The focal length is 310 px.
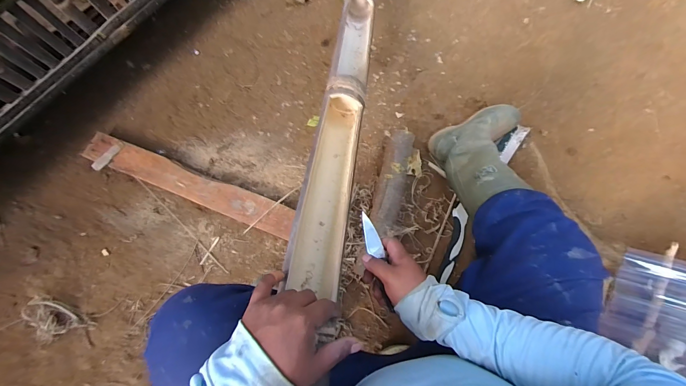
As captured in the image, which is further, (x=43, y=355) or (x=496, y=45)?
(x=496, y=45)

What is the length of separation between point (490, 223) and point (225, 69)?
917 mm

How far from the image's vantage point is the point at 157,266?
33.11 inches

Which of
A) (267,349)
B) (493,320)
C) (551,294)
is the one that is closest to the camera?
(267,349)

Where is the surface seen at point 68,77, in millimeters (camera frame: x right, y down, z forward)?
(-673, -282, 760)

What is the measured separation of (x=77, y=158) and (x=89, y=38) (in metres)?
0.342

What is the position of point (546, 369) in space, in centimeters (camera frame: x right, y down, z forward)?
(21.8, 19.0, 33.3)

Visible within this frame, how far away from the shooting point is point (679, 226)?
941 mm

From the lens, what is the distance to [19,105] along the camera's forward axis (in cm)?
73.0

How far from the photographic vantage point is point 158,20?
3.492 feet

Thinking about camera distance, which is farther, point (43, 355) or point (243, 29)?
point (243, 29)

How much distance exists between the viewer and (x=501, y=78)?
1036mm

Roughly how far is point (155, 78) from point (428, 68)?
2.912 ft

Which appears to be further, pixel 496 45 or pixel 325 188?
pixel 496 45

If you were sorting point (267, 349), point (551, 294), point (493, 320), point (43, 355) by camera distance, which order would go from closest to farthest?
1. point (267, 349)
2. point (493, 320)
3. point (551, 294)
4. point (43, 355)

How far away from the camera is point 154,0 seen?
82.8 centimetres

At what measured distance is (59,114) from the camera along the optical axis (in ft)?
2.859

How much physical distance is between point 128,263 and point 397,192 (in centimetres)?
74.5

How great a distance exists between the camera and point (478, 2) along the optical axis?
3.622 feet

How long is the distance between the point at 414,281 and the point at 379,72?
771 millimetres

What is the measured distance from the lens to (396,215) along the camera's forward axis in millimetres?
845

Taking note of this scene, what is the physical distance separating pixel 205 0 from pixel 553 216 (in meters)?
1.247

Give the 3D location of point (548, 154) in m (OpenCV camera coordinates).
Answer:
(0.652, -0.123, 0.984)
